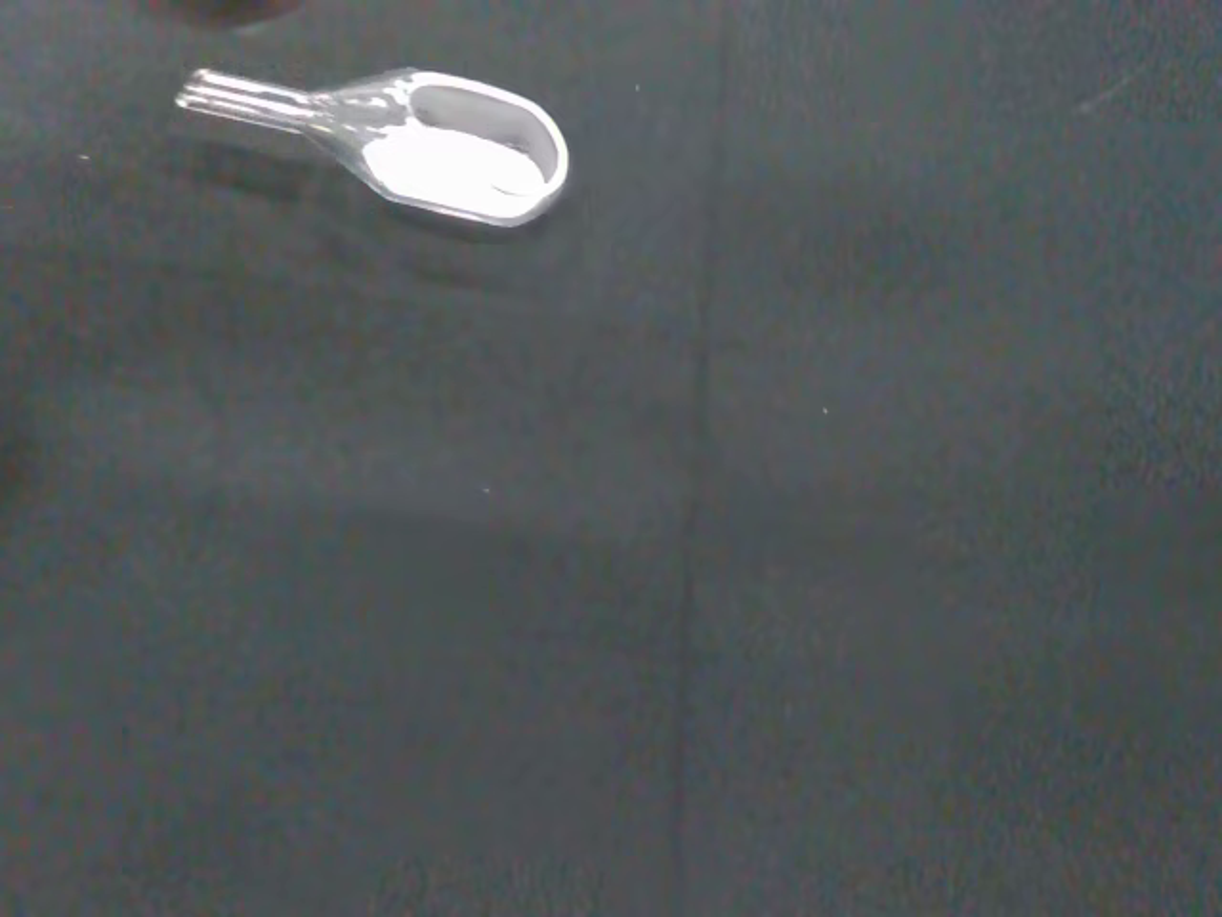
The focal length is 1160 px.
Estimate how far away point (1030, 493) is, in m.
0.313
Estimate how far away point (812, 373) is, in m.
0.320
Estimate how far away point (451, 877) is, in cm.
25.6
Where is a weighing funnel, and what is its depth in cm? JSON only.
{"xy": [449, 151], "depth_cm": 32.9}
